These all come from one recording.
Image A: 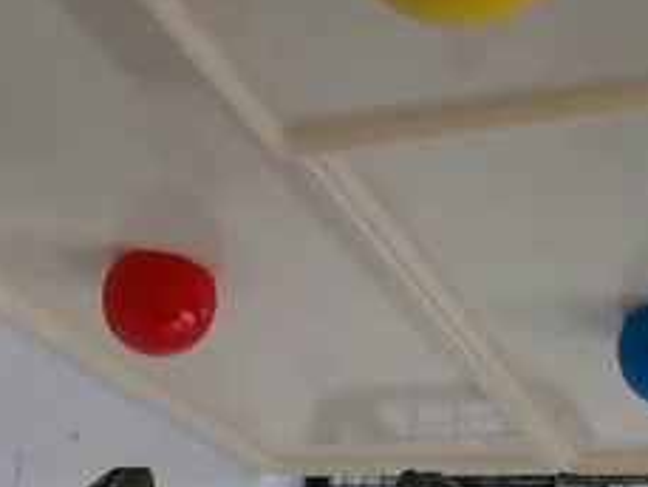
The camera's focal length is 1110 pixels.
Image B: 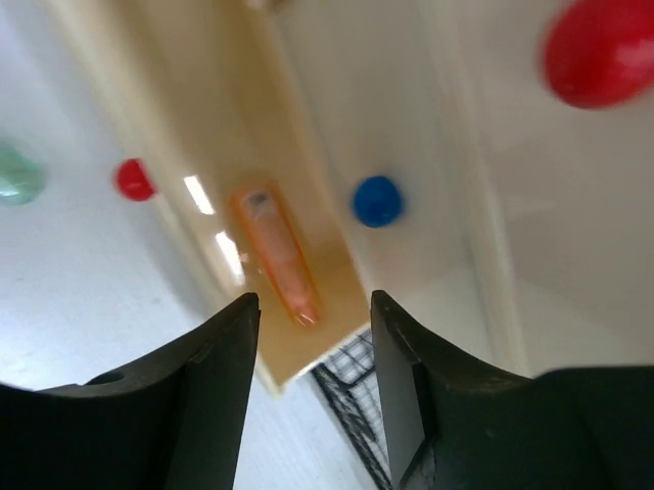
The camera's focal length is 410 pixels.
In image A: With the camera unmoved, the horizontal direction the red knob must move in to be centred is right.
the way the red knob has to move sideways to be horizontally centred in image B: right.
